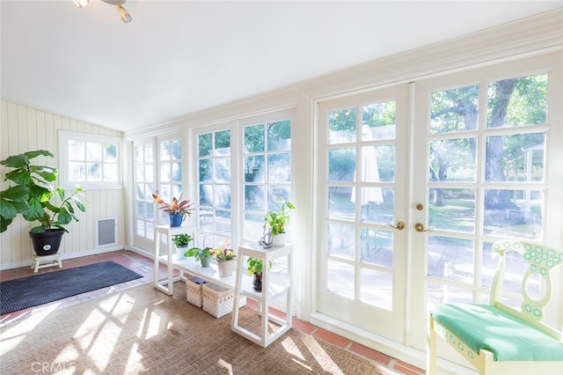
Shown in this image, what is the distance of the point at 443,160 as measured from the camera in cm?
171

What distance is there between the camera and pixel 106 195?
14.5 ft

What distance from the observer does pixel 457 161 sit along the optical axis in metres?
1.67

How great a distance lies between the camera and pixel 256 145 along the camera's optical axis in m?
2.70

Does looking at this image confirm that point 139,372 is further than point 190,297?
No

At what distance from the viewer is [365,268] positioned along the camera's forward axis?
2.04m

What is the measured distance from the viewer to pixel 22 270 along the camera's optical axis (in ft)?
11.7

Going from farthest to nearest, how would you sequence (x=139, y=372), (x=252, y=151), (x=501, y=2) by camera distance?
1. (x=252, y=151)
2. (x=139, y=372)
3. (x=501, y=2)

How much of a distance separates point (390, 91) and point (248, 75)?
44.7 inches

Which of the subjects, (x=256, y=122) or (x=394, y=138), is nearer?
(x=394, y=138)

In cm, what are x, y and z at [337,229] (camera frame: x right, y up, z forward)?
(46, -34, 219)

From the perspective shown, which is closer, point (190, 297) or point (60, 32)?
point (60, 32)

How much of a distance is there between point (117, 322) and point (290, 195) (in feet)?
5.97

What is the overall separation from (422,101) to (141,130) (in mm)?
3898

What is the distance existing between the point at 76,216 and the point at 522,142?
5234 millimetres

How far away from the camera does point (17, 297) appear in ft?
8.87

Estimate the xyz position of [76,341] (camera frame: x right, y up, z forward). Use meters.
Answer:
(-1.51, -1.14, 1.98)

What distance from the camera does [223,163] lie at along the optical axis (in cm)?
302

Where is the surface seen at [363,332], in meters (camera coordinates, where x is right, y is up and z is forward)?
(0.62, -1.08, 2.01)

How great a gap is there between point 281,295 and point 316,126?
4.58 feet

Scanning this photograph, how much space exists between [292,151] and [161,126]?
7.61ft

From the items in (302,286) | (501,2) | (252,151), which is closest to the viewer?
(501,2)

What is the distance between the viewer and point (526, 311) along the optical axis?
1.27 meters
